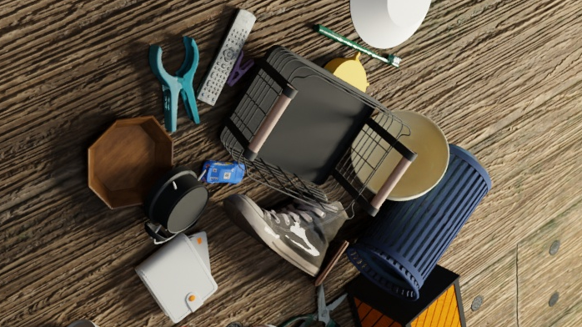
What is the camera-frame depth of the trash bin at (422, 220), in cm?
128.8
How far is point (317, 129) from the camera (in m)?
1.004
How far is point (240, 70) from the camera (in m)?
1.060
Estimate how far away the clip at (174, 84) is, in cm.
100.2
